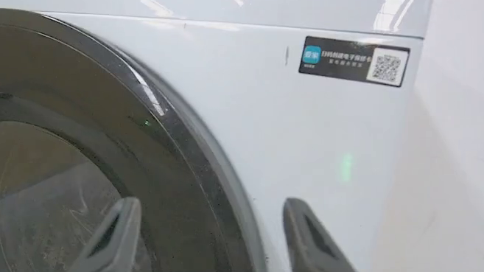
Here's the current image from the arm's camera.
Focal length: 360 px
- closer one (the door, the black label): The black label.
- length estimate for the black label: 7 centimeters.
